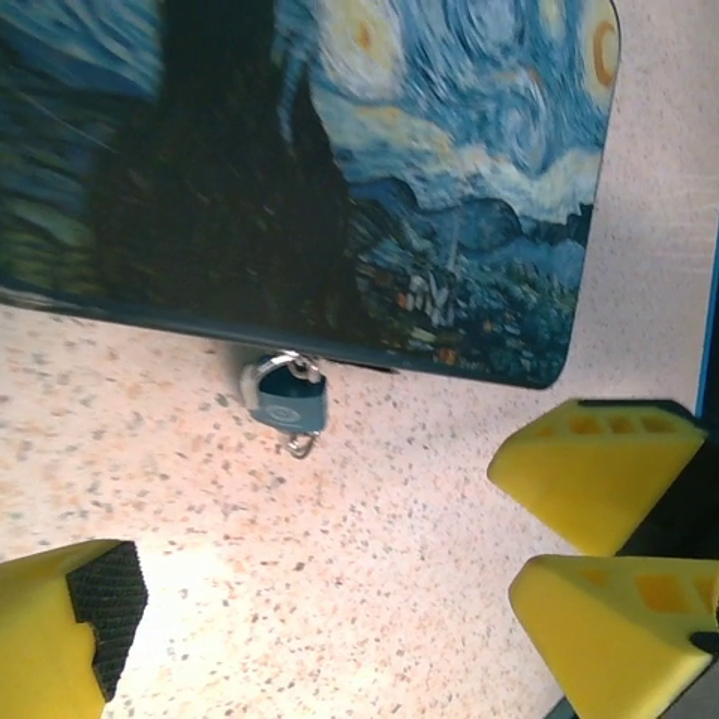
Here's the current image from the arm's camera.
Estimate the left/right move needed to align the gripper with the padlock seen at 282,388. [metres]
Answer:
Maybe 0.04 m left.
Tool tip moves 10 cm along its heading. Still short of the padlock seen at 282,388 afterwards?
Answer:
No
